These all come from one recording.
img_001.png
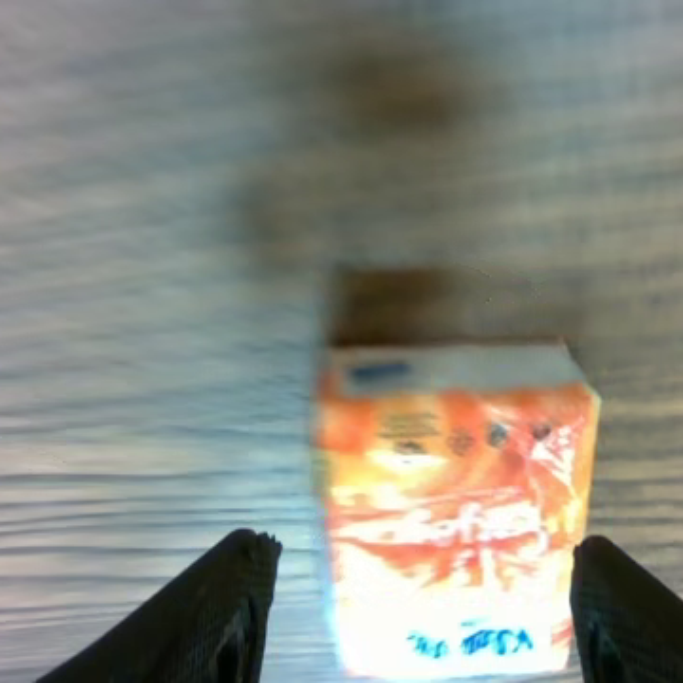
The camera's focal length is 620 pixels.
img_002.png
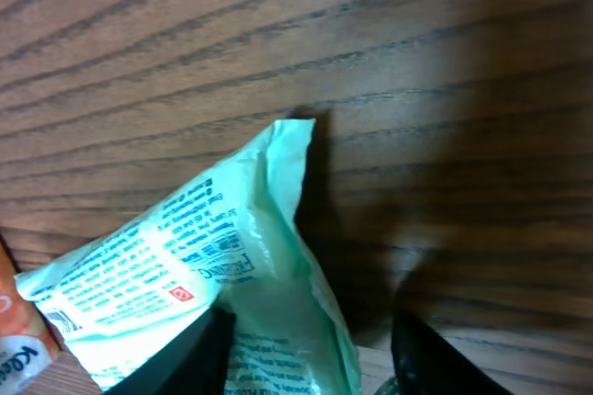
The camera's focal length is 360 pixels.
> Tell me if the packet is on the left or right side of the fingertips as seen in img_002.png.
Left
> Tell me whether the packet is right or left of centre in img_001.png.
Right
